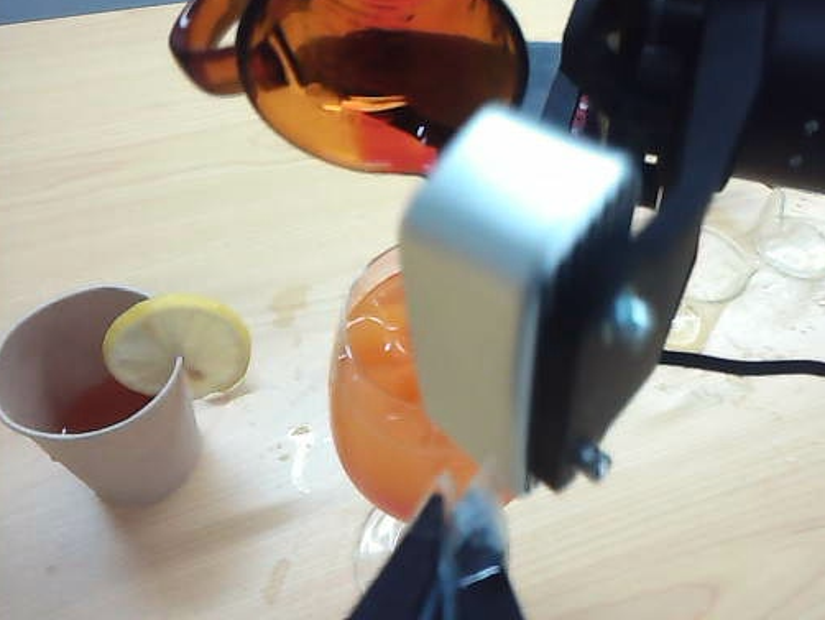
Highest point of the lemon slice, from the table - 11 centimetres.
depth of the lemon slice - 32 centimetres.
